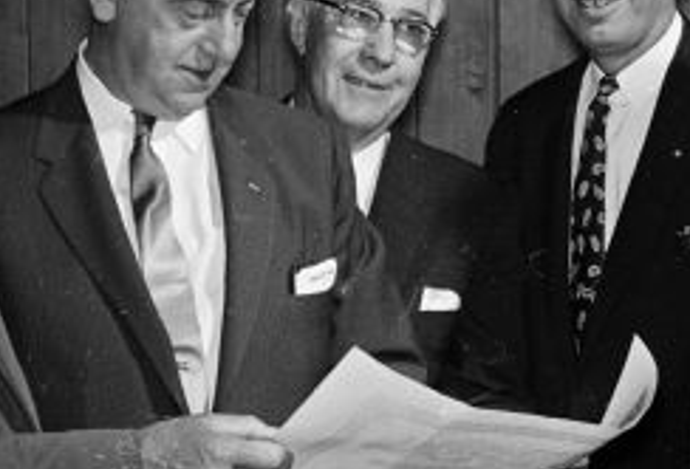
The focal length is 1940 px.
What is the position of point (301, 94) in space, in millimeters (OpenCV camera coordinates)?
(-75, -241, 3336)

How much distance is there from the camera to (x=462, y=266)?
3.03 metres

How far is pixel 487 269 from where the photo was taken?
3043 mm

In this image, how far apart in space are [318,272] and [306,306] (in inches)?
2.0

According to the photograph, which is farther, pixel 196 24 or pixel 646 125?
pixel 646 125

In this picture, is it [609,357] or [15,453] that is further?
[609,357]

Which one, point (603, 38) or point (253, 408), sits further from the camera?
point (603, 38)

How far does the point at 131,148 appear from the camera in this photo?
8.55ft

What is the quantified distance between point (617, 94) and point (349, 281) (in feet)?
2.52

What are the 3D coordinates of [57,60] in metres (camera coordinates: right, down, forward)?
(-0.60, -0.36, 4.05)

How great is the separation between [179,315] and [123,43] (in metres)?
0.40

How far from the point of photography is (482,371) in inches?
115

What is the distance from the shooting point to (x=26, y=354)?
2.49m

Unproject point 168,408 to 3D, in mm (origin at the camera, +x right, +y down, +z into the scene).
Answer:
(-223, 219, 2452)

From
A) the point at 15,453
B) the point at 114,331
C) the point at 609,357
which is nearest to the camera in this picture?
the point at 15,453

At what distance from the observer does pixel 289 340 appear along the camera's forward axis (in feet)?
8.30

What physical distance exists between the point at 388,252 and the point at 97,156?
1.97 ft

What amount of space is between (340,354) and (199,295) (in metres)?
0.22

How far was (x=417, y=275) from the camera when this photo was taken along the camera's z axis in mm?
2983

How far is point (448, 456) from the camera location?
2155 millimetres

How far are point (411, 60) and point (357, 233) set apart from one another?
1.87 feet

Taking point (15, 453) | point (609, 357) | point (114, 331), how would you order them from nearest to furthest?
1. point (15, 453)
2. point (114, 331)
3. point (609, 357)

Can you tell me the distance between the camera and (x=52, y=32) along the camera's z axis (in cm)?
405
